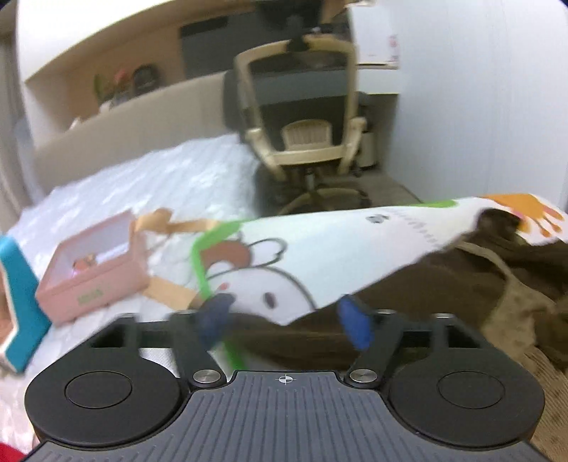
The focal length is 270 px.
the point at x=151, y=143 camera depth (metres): 1.215
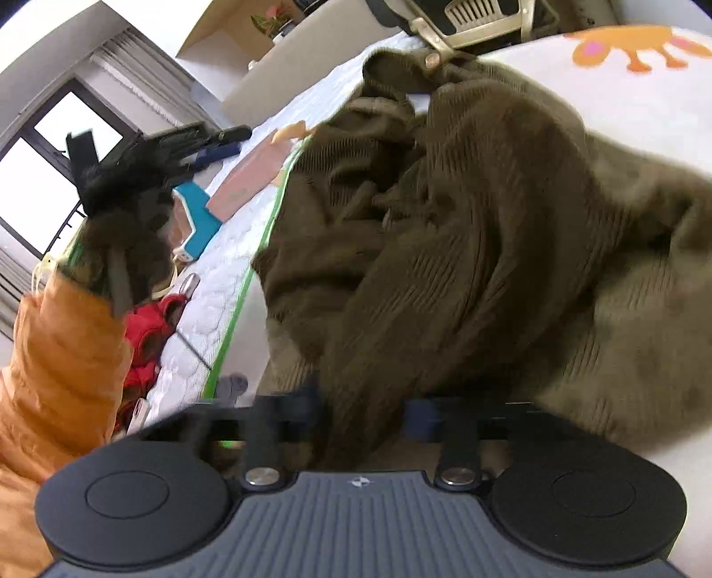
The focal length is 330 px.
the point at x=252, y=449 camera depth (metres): 0.066
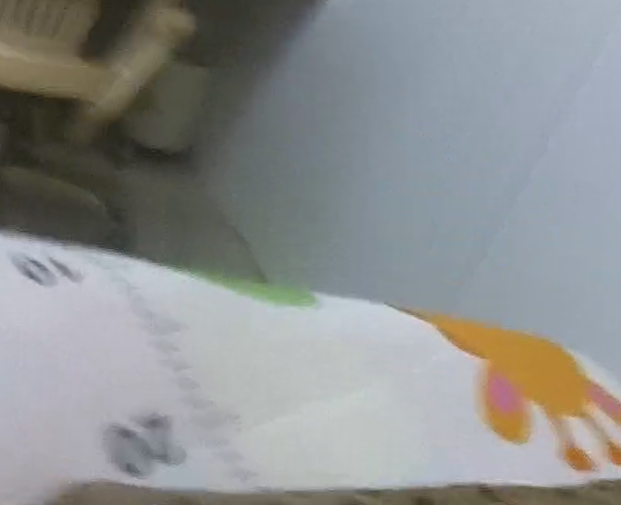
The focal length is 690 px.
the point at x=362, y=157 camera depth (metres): 1.351
